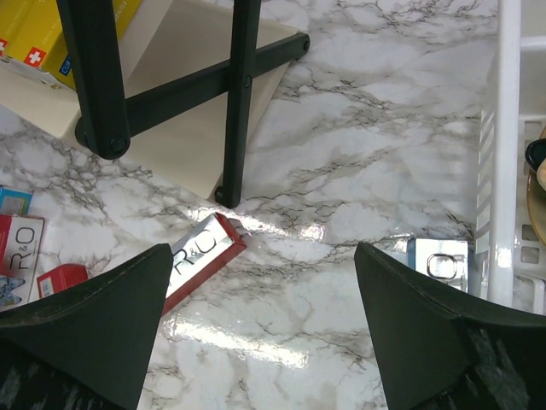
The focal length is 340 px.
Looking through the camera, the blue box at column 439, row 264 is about 12.4 in away.
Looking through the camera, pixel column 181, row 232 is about 17.4 in away.
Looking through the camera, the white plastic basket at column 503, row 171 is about 8.0 in away.
